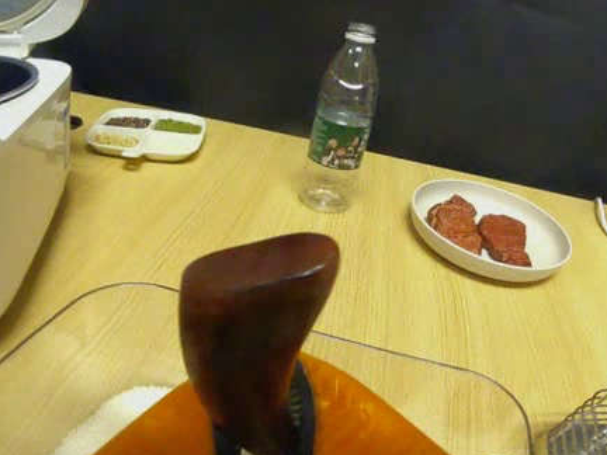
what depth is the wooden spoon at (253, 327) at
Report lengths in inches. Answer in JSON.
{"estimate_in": 3.1}
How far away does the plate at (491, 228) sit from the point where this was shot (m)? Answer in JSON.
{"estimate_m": 0.468}
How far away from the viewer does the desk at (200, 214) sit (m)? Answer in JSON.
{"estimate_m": 0.438}
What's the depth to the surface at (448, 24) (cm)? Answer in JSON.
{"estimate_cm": 56.3}
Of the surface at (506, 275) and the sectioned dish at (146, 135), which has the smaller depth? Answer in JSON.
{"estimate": "surface at (506, 275)"}
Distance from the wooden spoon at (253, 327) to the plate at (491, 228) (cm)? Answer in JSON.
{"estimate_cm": 44.4}
